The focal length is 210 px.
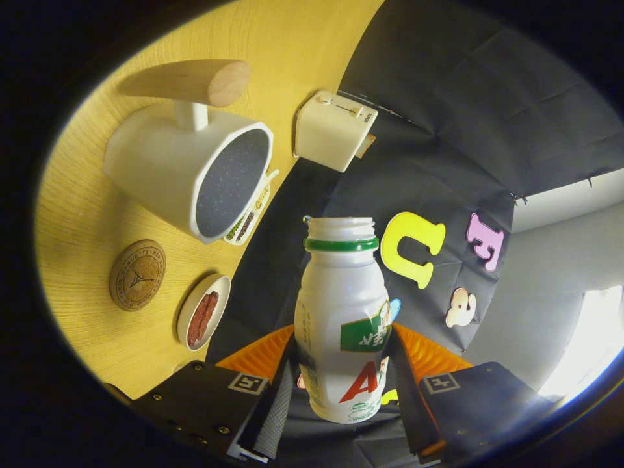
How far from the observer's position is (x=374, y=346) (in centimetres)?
9.3

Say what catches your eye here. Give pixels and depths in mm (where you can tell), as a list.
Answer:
- flat packet (251, 211)
- wooden table (89, 214)
- white cup (167, 162)
- small white dish (204, 311): 356 mm
- round cork coaster (136, 275)
- white juice bottle (342, 305): 94 mm

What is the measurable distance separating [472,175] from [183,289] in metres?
1.298

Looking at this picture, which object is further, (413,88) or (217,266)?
(413,88)

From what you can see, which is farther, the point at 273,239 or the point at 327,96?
the point at 273,239

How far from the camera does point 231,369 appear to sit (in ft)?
0.254

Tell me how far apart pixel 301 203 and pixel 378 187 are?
1.053 ft

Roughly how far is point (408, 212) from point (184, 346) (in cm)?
91.7

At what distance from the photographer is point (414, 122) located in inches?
31.76

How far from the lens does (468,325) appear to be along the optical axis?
789mm

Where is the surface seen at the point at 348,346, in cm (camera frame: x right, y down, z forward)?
(1.6, 6.5, 9.2)

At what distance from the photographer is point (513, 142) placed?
566 millimetres

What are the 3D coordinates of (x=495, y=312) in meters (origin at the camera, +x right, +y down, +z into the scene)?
(1.357, 0.689, 1.052)

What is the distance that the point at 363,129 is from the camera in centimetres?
39.3

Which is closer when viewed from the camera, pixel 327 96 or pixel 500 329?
pixel 327 96

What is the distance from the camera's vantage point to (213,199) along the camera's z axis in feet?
0.401

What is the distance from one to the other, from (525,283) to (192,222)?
6.179 ft

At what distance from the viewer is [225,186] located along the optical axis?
13.1 cm
